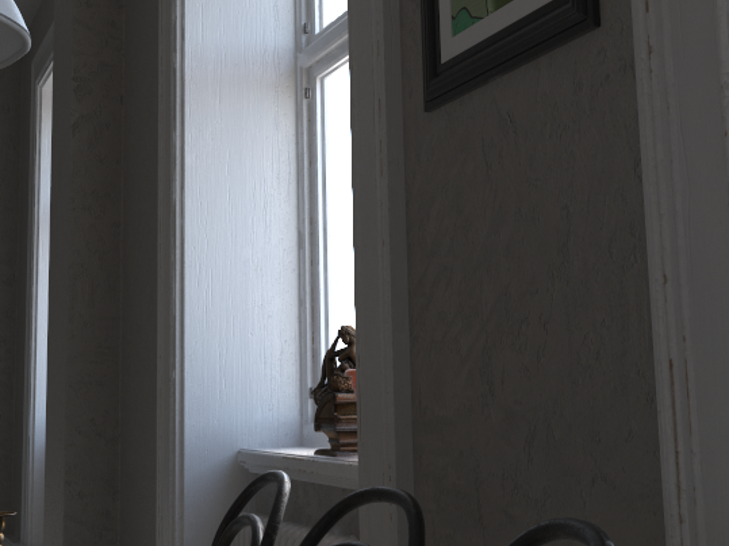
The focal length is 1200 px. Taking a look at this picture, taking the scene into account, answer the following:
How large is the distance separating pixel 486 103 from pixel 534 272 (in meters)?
0.31

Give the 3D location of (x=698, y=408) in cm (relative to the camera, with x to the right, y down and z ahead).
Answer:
(38, 15, 137)

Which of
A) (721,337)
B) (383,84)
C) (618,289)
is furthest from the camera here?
(383,84)

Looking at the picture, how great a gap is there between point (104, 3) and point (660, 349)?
11.6ft

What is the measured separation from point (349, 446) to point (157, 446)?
2.90 ft

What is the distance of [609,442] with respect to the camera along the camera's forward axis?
5.18ft

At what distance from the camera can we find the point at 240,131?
3.70 m

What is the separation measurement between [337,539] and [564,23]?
1.55 metres

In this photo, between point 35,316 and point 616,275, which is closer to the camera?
point 616,275

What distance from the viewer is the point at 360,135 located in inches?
90.1

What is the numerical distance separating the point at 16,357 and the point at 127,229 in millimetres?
3118

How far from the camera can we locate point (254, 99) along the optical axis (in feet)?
12.2

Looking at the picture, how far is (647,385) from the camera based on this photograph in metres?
1.51

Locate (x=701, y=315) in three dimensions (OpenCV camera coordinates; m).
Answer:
(0.38, 0.05, 1.37)

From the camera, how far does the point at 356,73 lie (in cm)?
231

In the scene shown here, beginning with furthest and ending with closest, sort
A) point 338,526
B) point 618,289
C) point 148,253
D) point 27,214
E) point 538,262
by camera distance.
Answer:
point 27,214, point 148,253, point 338,526, point 538,262, point 618,289

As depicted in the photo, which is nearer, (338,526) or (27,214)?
(338,526)

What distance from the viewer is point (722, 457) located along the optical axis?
1334 mm

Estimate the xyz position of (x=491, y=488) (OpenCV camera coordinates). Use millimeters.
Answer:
(194, 328, 1862)

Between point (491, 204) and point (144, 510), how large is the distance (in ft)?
8.14

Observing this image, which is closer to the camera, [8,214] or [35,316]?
[35,316]

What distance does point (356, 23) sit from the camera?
232cm

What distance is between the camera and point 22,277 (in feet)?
23.2
